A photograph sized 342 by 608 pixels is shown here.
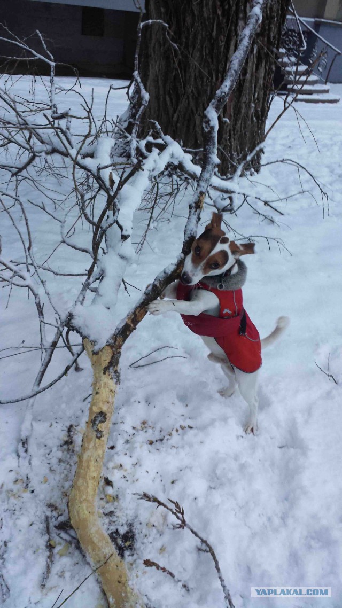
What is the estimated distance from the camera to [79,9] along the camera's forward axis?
1178cm

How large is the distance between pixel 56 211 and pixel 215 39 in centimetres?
241

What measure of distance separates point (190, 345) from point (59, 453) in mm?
1211

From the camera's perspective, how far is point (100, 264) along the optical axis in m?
2.19

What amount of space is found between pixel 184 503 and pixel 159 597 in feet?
1.32

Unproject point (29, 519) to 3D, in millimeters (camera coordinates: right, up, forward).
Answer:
(-660, -1004, 1856)

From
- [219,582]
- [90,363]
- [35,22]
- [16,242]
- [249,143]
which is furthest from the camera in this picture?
[35,22]

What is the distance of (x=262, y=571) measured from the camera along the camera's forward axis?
71.3 inches

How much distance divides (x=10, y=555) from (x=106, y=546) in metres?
0.43

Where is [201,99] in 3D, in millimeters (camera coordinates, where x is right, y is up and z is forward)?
(323, 2188, 4258)

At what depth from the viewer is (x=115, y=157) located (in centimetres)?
514

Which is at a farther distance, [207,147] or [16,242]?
[16,242]

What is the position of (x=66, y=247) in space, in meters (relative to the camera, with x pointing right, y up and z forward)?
(-1.02, 0.55, 3.88)

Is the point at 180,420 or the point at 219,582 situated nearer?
the point at 219,582

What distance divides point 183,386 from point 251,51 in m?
3.61

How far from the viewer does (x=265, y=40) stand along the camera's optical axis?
413cm

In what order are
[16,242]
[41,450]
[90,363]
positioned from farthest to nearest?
[16,242] > [90,363] > [41,450]

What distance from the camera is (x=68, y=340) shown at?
229 cm

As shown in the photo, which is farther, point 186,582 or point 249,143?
point 249,143

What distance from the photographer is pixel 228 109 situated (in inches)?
149

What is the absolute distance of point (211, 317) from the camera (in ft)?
6.93

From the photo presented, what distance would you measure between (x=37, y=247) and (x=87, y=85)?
711 centimetres

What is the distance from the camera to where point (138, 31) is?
107 inches
